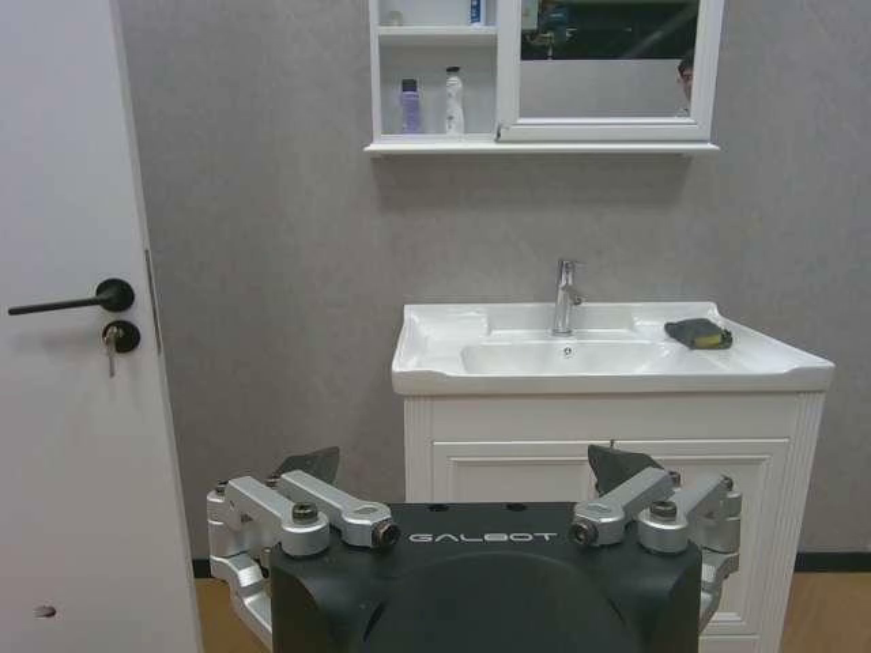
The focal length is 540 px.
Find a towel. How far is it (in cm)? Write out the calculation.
Position in the image: (700, 335)
Edges: (666, 333), (731, 333)
Span in pixels = 731 − 666 = 65 px
True span ≈ 14.4 cm
Distance = focal length × true span / span in pixels = 540 × 14.4 / 65 = 119.6 cm
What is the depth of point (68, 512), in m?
0.897
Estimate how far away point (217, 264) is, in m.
1.371
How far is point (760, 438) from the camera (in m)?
0.990
